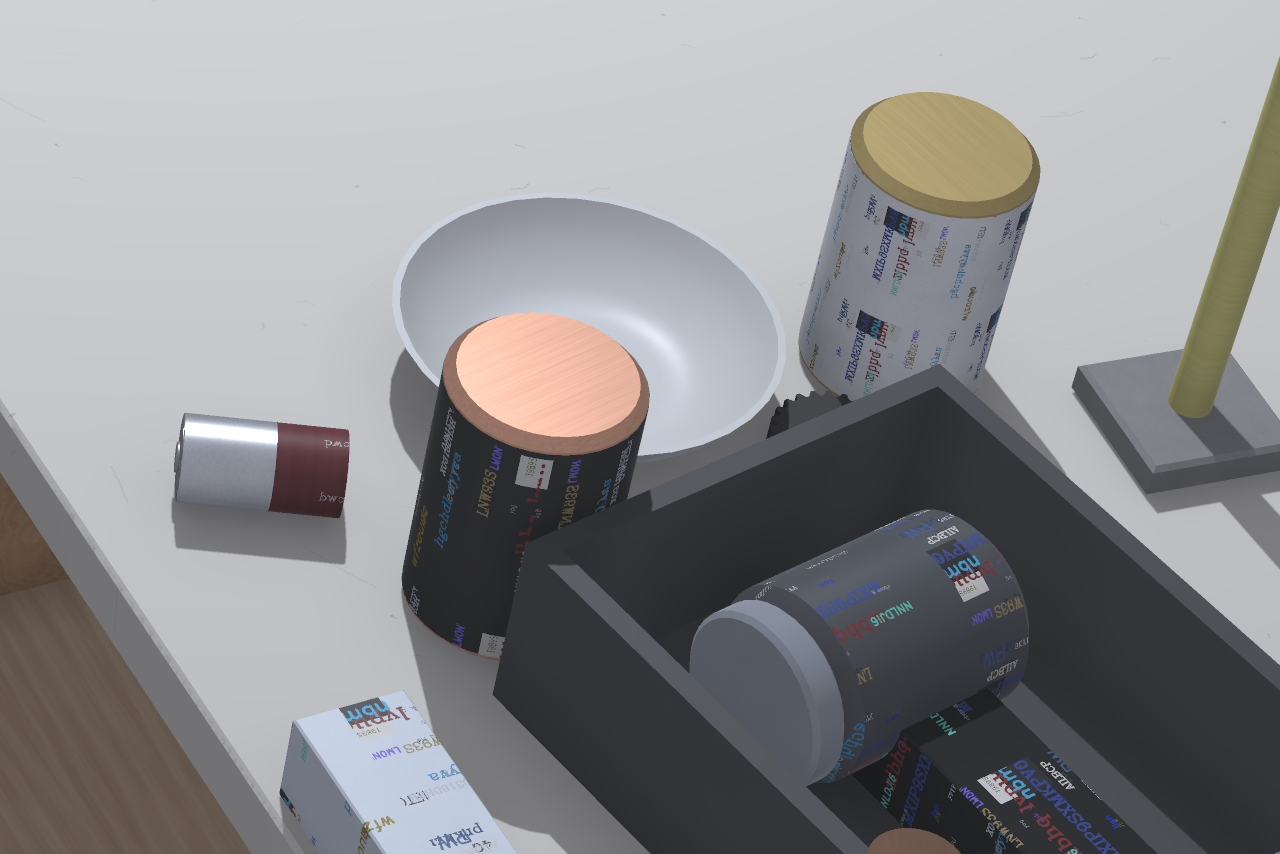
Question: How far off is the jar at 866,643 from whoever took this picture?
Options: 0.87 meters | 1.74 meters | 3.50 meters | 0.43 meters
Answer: 1.74 meters

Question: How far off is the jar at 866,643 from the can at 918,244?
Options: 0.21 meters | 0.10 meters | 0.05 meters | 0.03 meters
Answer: 0.21 meters

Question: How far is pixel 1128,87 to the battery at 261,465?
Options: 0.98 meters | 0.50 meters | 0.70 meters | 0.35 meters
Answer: 0.50 meters

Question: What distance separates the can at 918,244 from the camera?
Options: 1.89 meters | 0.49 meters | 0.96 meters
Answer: 1.89 meters

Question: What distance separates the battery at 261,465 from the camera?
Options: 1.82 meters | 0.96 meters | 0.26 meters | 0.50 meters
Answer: 1.82 meters

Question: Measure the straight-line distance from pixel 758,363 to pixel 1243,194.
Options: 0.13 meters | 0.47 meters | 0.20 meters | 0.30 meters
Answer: 0.20 meters

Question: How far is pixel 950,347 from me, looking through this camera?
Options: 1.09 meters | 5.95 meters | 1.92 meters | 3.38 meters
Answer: 1.92 meters

